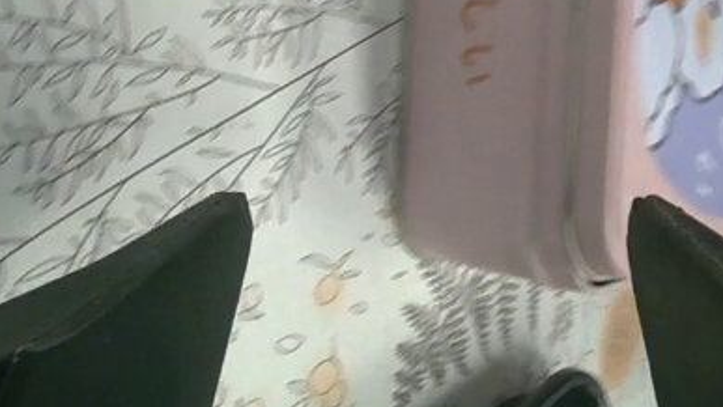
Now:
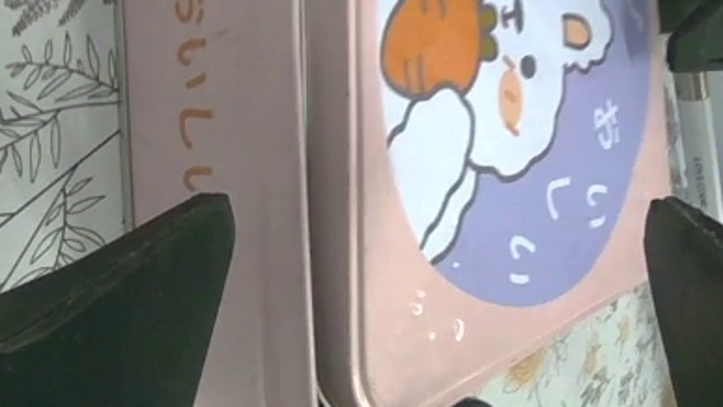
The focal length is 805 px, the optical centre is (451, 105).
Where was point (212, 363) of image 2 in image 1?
[423, 246]
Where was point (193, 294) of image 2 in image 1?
on the gripper
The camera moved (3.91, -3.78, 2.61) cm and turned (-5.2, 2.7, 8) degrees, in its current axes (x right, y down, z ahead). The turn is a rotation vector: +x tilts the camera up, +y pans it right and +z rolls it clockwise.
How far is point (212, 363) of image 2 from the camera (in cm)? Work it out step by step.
In image 1: (423, 246)
Lens distortion: small
Corrected for the turn = (423, 246) rotated by (5.2, -2.7, -8) degrees = (400, 177)
Disparity in x = 400 - 212 = 188 px
Pixels from centre = 400 - 451 = -51 px
Depth = (focal length × move right - pixels from centre × move ahead) / disparity = (805 × 3.91 - (-51) × 2.61) / 188 = (3147.55 - (-133.11)) / 188 = 3280.66 / 188 = 17.5 cm
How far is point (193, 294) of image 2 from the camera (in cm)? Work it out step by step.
In image 1: it moves with the camera, so can't triangulate
Estimated depth ≈ 12.4 cm
